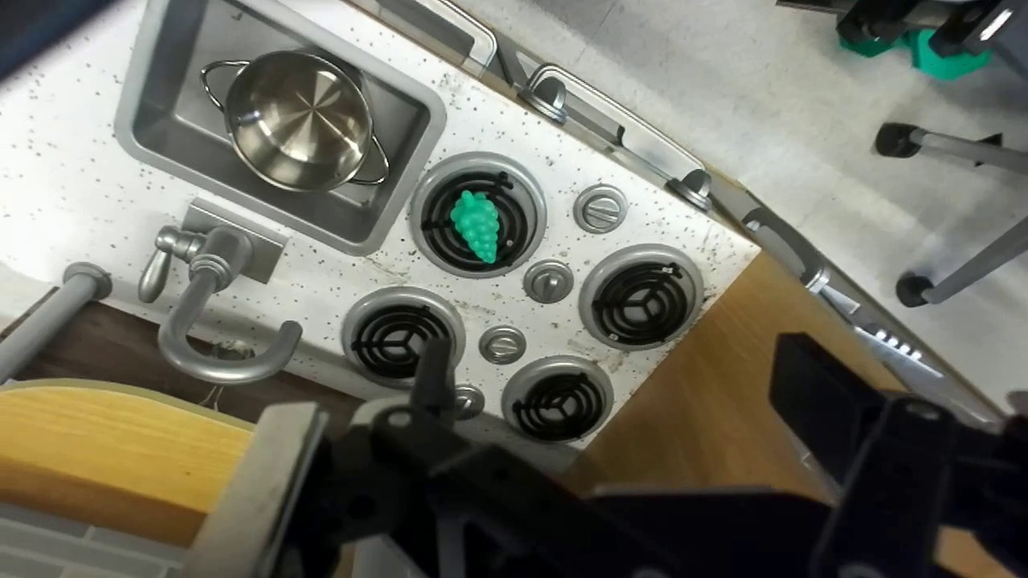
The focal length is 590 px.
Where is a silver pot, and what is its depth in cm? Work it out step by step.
Location: (299, 120)
Endpoints: (232, 145), (357, 87)
Size in pixels = √((357 - 232)² + (145 - 87)²) = 138 px
True size ≈ 12.7 cm
Depth = focal length × true size / size in pixels = 590 × 12.7 / 138 = 54.3 cm
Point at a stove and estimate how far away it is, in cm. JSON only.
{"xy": [491, 301], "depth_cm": 62.4}
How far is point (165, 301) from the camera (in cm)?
60.1
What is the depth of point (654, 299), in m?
0.628
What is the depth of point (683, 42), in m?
1.042
